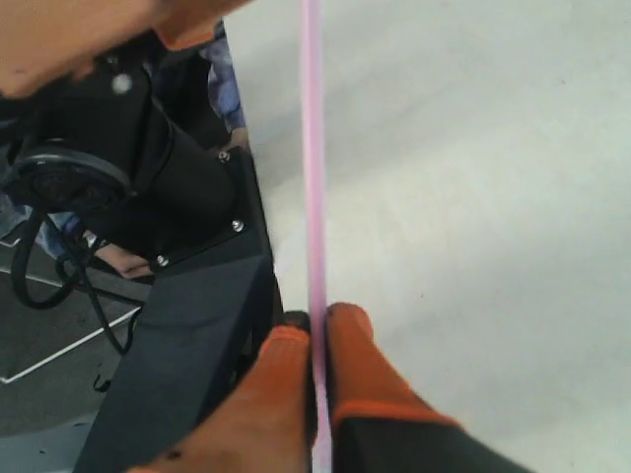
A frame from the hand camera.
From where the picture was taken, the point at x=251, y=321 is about 37 cm away.
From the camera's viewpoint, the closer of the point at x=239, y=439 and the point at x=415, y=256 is the point at x=239, y=439.
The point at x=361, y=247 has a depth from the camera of 35 cm.
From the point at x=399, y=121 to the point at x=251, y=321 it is 20 cm.
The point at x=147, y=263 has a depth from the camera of 41 cm.
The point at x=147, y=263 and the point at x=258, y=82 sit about 20 cm from each other.
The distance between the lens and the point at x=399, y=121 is 39 cm.
